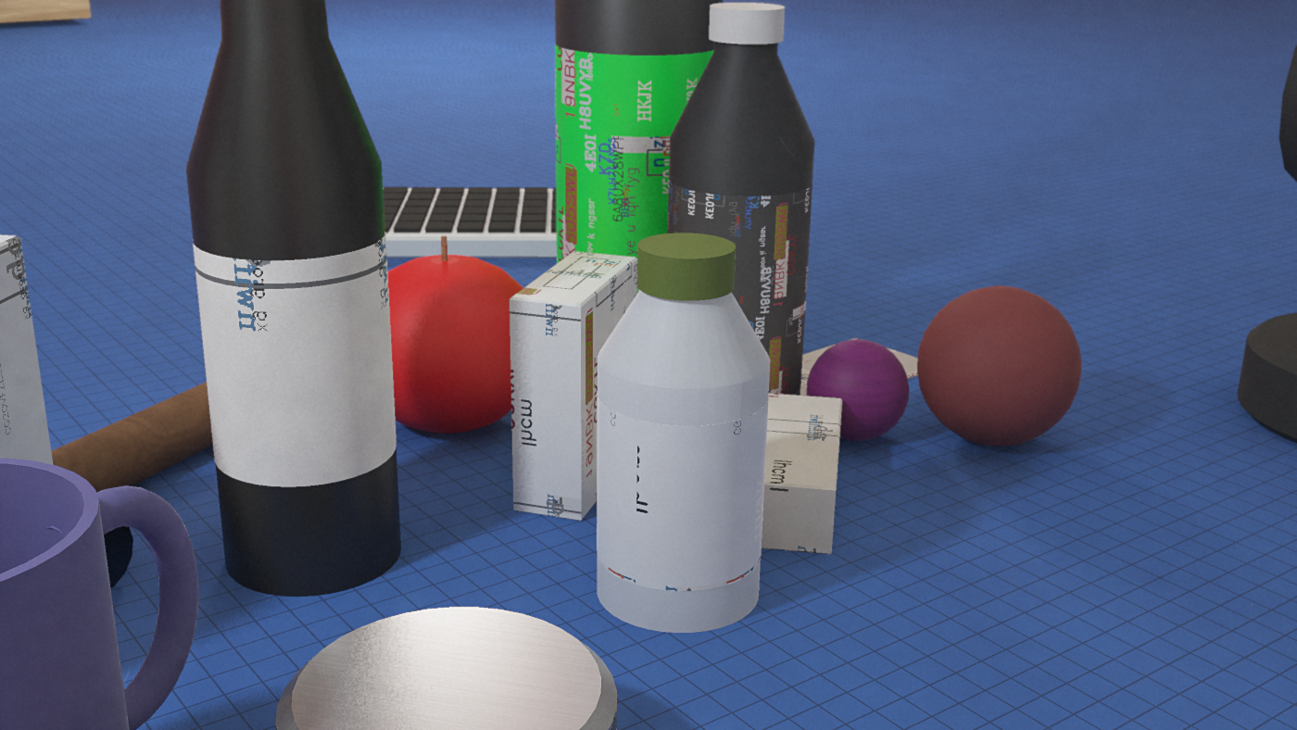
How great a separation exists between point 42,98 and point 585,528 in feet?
3.486

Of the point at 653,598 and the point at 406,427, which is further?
the point at 406,427

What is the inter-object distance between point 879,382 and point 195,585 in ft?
0.975

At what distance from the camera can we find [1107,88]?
151.9cm

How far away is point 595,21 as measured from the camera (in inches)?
23.73

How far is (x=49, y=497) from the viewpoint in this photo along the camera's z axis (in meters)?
0.324

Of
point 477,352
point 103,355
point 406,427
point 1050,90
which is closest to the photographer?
point 477,352

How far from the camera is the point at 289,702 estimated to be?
343 mm

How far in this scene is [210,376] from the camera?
0.446 metres

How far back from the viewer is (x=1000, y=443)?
572 millimetres

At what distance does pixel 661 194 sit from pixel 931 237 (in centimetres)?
33.5

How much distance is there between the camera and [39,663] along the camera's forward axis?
0.932ft

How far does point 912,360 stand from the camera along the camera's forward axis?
683mm

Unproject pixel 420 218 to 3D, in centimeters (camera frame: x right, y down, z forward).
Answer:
(-14.2, -9.1, 86.7)

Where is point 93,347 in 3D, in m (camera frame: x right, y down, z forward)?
(-0.273, -0.008, 0.684)

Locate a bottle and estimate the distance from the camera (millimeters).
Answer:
(681, 444), 419 millimeters

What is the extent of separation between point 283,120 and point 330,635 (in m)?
0.159

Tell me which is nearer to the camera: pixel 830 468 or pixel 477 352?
pixel 830 468
